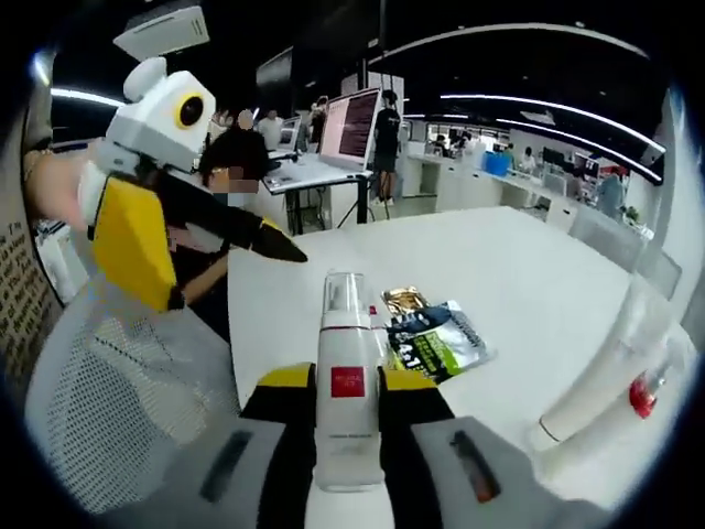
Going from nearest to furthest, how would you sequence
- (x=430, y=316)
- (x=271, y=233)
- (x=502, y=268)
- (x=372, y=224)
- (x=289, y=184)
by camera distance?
(x=271, y=233), (x=430, y=316), (x=502, y=268), (x=289, y=184), (x=372, y=224)

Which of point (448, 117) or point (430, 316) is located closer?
point (430, 316)

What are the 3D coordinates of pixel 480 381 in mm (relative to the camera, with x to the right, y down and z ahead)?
(147, 134, 208)

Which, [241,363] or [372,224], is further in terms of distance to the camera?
[372,224]

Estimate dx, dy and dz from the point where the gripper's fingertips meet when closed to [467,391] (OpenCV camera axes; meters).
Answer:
(0.115, 0.083, 0.073)

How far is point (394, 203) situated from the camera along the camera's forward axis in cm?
339.7

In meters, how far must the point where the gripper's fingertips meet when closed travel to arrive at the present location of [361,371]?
0.03

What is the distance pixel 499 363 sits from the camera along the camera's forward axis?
226 millimetres

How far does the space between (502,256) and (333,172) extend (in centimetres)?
48.4

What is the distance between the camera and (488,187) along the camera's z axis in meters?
2.14

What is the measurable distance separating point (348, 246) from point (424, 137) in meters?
5.63

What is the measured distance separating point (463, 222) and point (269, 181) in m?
0.58

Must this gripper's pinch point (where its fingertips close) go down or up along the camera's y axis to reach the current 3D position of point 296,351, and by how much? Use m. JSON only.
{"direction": "down", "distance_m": 0.049}

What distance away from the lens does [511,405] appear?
173mm

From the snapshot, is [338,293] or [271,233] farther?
[271,233]

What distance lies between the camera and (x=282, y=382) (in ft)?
0.28

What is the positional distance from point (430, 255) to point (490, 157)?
262.5cm

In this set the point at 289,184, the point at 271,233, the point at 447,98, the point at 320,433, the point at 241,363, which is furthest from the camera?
the point at 447,98

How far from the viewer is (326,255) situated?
46.9cm

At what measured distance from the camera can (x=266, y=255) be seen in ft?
0.57

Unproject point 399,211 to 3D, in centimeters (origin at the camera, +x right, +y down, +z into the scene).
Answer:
(66.8, -72.8, 308.6)

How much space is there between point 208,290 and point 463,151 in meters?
3.07

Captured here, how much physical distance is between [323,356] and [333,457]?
0.162ft

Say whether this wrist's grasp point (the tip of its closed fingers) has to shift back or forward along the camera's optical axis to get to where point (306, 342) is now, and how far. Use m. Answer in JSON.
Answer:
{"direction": "forward", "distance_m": 0.144}

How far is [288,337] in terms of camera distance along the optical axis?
27.7cm

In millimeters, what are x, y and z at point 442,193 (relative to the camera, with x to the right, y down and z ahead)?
(1212, -935, 2805)

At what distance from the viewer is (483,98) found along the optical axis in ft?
11.43
